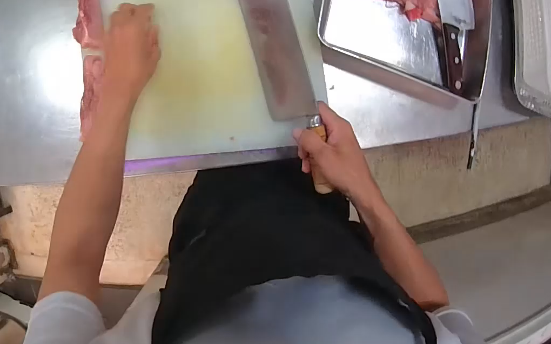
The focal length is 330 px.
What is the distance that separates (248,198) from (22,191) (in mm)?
1587

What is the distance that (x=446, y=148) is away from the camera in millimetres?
1439

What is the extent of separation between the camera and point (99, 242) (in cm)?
35.8

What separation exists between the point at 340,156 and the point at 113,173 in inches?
11.25

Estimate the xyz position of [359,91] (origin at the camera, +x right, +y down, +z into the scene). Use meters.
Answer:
(0.145, -0.128, 0.531)

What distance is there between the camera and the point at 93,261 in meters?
0.344

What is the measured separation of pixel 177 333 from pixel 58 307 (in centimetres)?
11.9

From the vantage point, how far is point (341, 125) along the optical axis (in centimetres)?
42.2

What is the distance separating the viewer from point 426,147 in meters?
1.431

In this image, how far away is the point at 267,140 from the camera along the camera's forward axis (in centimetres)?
50.7

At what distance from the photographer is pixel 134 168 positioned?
0.535m

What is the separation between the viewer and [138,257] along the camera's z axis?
4.804 ft

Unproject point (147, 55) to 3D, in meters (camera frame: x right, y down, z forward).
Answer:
(-0.169, -0.158, 0.404)

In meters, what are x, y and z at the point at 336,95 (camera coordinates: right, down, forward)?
(0.103, -0.121, 0.529)

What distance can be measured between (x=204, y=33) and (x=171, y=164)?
22.4 centimetres

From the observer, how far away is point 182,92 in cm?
48.4
